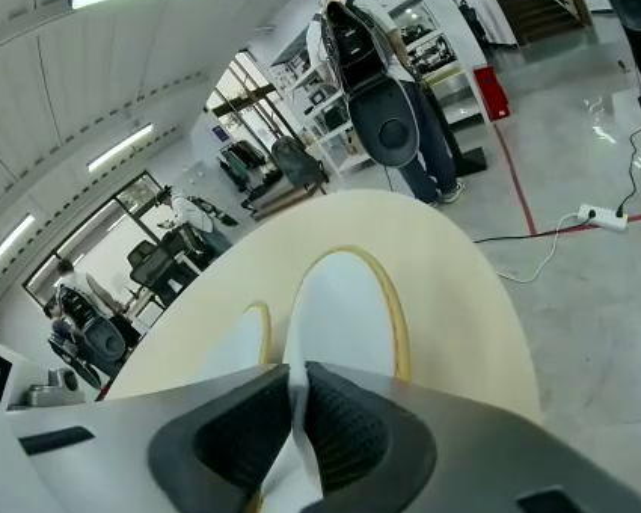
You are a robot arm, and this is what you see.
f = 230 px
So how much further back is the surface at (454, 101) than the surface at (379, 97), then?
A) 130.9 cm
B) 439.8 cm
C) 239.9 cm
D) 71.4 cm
A
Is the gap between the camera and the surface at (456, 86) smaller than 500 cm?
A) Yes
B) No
A
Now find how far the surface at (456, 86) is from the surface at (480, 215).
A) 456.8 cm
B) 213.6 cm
B
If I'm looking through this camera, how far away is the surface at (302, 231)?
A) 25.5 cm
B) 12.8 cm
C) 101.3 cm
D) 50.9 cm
D
